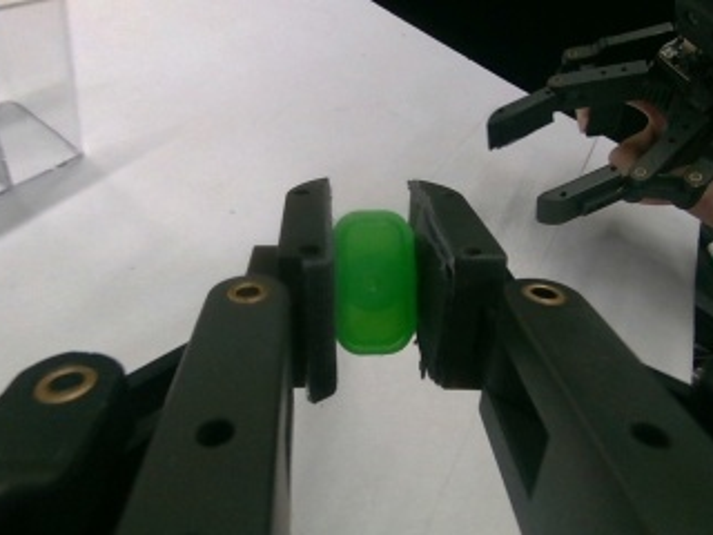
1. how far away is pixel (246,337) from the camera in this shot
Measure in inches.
approximately 2.6 in
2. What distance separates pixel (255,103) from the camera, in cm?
approximately 32.9 cm
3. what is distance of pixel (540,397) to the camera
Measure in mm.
approximately 66 mm
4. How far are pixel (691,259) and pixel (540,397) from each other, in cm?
approximately 40.4 cm
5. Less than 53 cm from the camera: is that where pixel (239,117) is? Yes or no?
yes
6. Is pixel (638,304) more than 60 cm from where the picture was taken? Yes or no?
no
